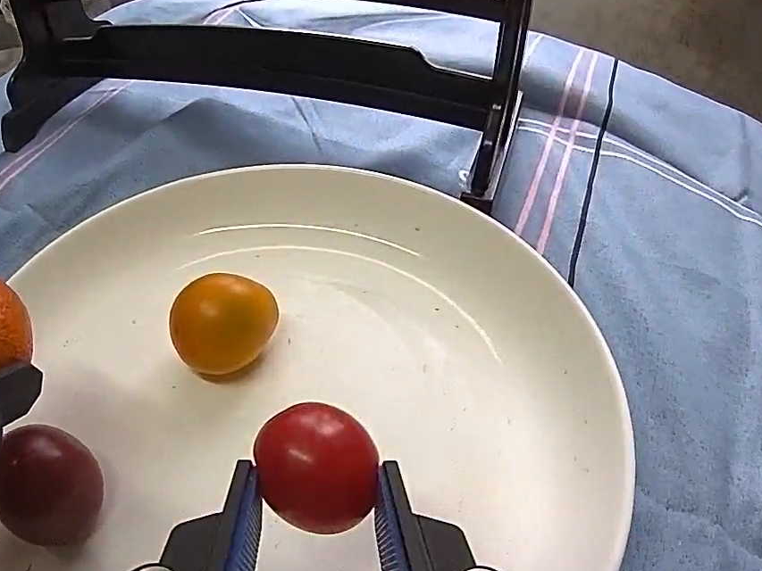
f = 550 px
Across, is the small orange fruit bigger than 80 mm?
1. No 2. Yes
1
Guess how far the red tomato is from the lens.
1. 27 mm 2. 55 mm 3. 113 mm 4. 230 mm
3
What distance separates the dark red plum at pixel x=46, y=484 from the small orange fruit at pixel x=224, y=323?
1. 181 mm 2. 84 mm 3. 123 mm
2
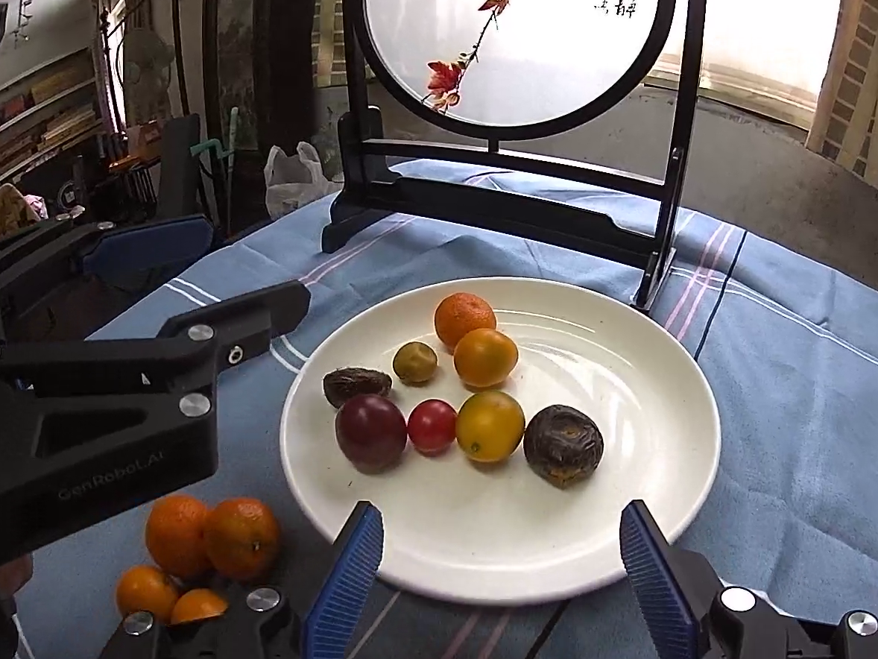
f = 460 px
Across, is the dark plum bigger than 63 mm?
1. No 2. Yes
1
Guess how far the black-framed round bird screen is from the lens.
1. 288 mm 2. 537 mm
1
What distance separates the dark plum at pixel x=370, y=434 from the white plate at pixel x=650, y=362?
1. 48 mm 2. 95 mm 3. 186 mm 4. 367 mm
3
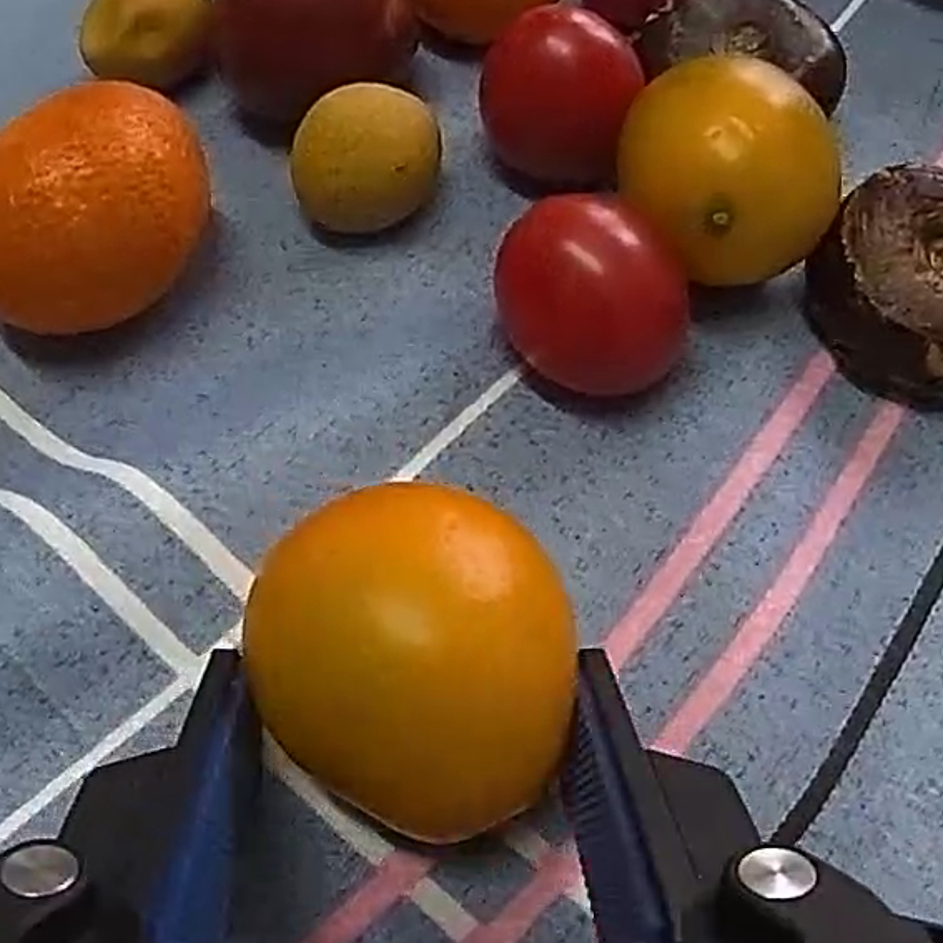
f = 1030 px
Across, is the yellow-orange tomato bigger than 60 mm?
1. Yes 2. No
2
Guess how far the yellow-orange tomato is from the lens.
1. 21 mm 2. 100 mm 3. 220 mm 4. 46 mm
2
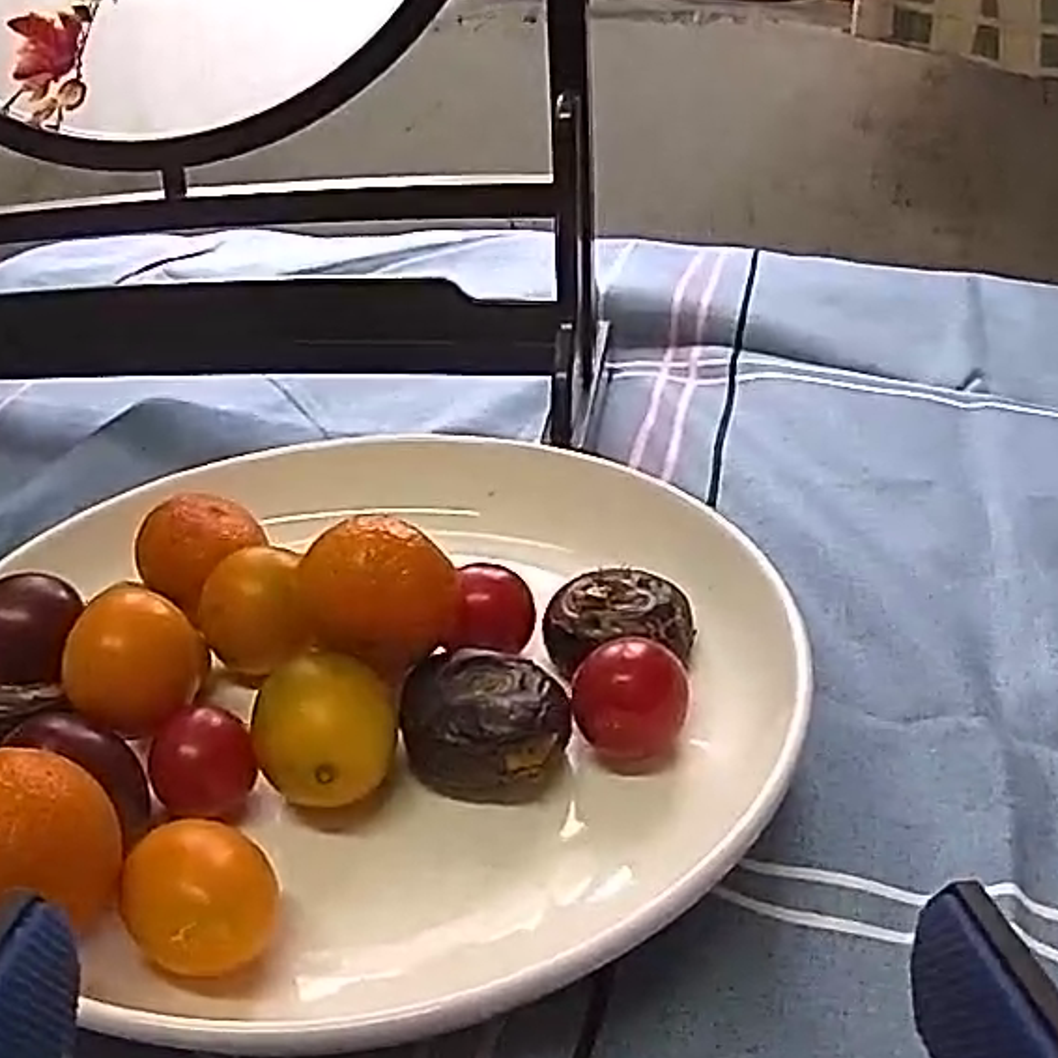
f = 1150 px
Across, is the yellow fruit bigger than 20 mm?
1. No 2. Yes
2
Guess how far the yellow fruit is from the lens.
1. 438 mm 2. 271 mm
2
